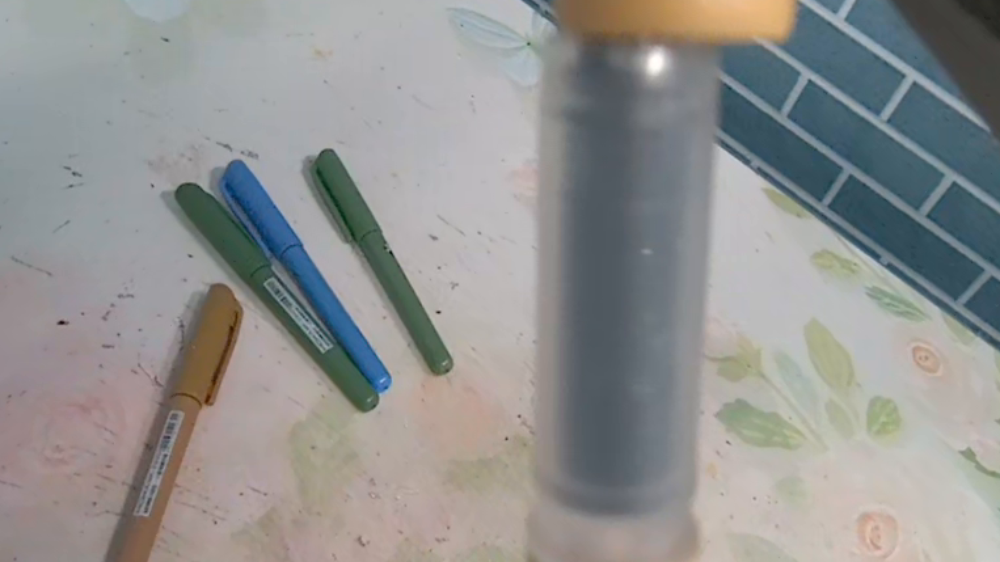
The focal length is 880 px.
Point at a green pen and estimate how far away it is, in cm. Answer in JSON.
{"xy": [209, 215], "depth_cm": 41.1}
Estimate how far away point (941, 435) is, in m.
0.523
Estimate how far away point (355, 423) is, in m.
0.379
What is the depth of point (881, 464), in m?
0.489
